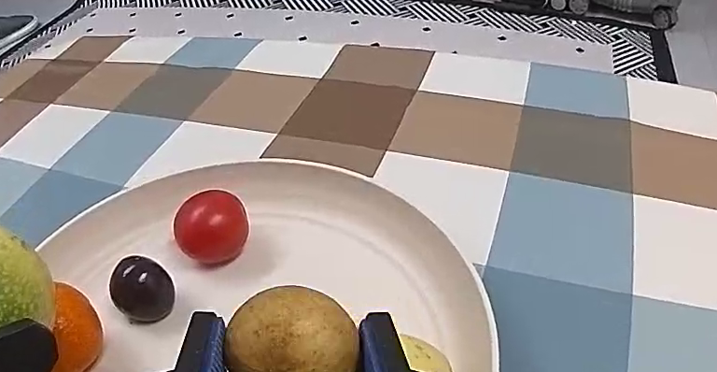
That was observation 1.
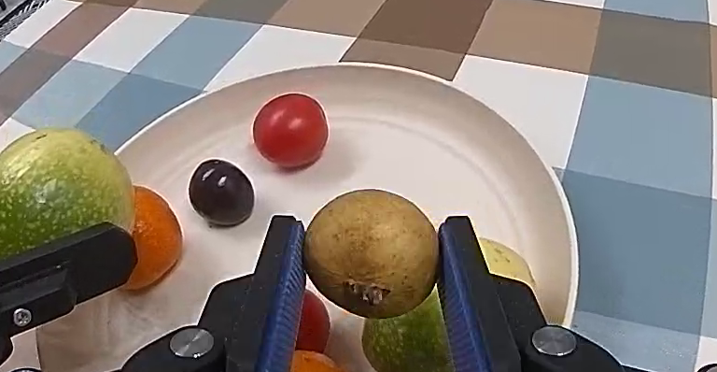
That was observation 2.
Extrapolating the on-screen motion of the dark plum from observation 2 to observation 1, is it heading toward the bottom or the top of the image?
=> the bottom
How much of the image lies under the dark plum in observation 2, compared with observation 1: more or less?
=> more
